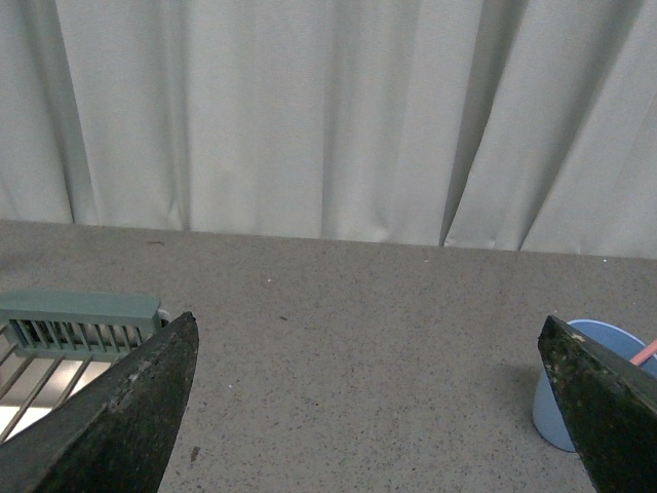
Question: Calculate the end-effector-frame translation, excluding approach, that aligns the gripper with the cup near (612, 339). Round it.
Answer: Move 9 inches to the right and 7 inches down.

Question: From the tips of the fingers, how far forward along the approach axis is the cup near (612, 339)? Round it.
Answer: 8 inches in the pointing direction.

